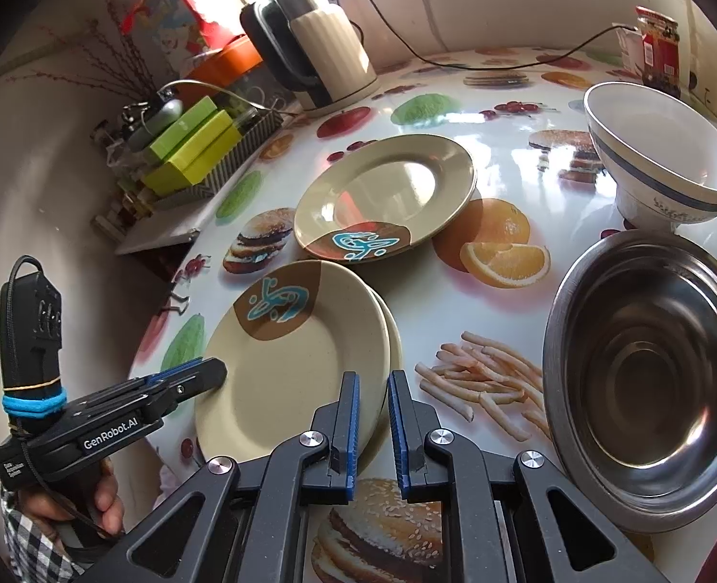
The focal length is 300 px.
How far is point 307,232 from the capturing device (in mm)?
220

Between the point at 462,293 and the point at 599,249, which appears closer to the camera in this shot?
the point at 599,249

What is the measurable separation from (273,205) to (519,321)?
269mm

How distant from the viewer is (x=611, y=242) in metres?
0.093

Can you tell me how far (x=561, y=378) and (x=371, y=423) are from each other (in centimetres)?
7.5

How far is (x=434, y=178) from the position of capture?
0.206 m

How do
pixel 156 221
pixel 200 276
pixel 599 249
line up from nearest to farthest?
1. pixel 599 249
2. pixel 200 276
3. pixel 156 221

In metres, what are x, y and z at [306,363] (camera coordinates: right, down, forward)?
(-0.030, 0.041, 0.163)

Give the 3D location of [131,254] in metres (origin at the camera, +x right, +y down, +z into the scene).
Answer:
(-0.833, -0.144, 0.844)

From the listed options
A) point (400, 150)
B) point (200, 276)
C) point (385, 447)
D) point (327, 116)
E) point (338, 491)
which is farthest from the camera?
point (327, 116)

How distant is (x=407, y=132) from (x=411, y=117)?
3.8 centimetres

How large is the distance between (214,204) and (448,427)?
0.465m

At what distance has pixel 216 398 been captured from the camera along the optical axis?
17.4cm

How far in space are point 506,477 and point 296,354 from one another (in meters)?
0.134

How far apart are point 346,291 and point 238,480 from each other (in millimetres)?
115

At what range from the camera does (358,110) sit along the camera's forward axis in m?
0.373

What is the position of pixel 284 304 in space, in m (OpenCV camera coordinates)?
(-0.049, 0.009, 0.190)

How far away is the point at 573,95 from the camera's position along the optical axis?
21.5 cm

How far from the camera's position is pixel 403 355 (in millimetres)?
140

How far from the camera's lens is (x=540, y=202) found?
165 mm

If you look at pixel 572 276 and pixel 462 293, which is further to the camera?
pixel 462 293

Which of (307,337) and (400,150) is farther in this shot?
(400,150)

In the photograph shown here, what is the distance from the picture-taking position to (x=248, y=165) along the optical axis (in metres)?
0.442
